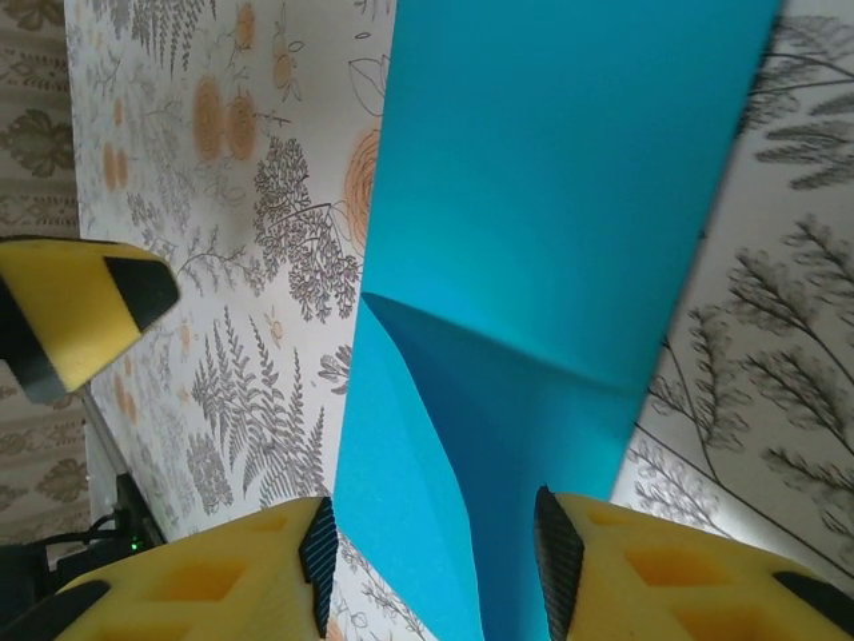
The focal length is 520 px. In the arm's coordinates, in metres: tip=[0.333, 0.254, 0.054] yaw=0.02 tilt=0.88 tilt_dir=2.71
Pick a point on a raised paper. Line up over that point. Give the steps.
Raised paper: pixel (561, 175)
Going straight down, the gripper lands at: (564, 460)
Gap right in the image ≈ -0.001 m
Gap up in the image ≈ 0.064 m
Image right, in the arm's axes = (cos(yaw), sin(yaw)) = (cos(0.02), sin(0.02)) = (1.000, 0.020)
Image up, in the arm's axes = (-sin(yaw), cos(yaw)) = (-0.020, 1.000)
Move = gap right × image right + gap up × image up = -0.001 × (1.000, 0.020) + 0.064 × (-0.020, 1.000) = (-0.002, 0.064) m
New position = tip + move = (0.333, 0.254) + (-0.002, 0.064) = (0.331, 0.318) m
Length of the move = √((-0.002)² + 0.064²) = 0.064 m
Already lined up (within 0.02 m)? 0.064 ≥ 0.02, so no
